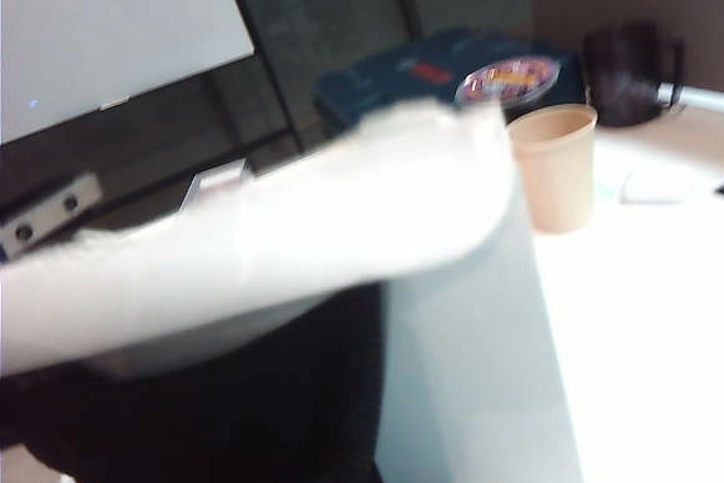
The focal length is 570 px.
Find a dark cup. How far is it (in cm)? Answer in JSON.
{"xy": [624, 55], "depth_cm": 61.1}
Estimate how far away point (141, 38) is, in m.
2.145
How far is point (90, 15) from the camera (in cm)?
204.6
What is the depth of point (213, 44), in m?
2.264
